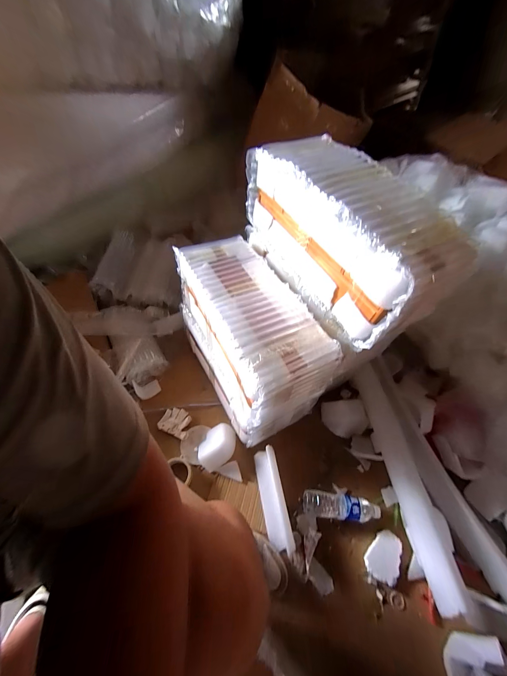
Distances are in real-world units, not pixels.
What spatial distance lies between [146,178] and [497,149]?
2.004m

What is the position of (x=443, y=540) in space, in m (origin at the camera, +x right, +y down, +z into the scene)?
(0.508, 0.543, 0.689)

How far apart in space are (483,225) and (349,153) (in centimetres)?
57.6

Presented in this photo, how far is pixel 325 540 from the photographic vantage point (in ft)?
2.329

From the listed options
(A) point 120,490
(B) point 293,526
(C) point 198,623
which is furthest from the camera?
(B) point 293,526

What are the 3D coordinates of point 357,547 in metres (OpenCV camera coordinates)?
(0.284, 0.573, 0.706)

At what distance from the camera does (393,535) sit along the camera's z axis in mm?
727

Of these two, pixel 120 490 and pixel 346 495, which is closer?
pixel 120 490

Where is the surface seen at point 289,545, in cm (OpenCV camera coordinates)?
(9.3, 54.1, 67.1)

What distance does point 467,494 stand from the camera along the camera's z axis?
2.439 feet

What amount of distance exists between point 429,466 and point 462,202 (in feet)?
2.924

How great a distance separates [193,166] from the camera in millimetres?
1398

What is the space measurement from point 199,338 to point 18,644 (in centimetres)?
69.8

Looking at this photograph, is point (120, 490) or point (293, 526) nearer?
point (120, 490)

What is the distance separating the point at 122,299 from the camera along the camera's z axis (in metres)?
1.121

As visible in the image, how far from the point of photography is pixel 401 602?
65.2 cm

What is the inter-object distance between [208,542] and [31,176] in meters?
1.591

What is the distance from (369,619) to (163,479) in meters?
0.751

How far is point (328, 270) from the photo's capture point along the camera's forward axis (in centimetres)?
58.0

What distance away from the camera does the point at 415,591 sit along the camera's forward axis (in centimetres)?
65.5

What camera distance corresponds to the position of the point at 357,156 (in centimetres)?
60.2

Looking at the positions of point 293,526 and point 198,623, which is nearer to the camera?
point 198,623

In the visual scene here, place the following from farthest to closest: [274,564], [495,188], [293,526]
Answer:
[495,188]
[293,526]
[274,564]
